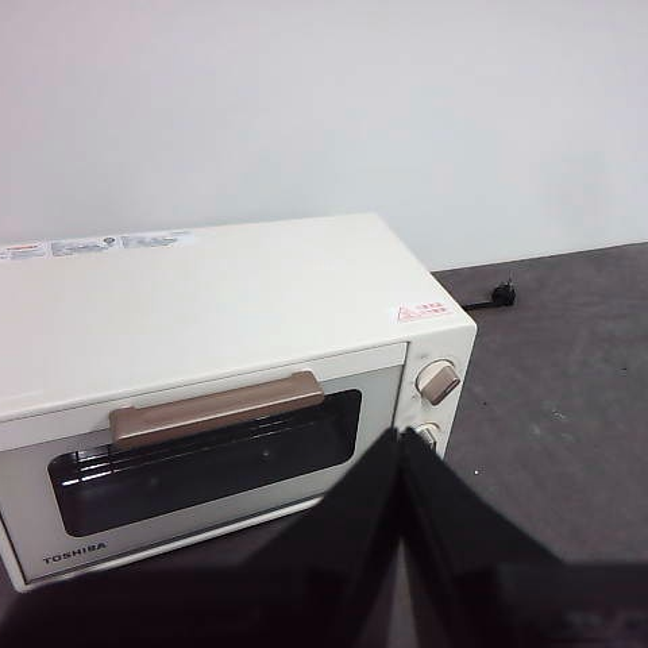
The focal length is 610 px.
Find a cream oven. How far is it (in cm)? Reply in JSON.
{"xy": [170, 390], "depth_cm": 39.4}
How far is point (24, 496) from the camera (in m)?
0.40
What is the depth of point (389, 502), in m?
0.10
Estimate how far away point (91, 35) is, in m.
0.59
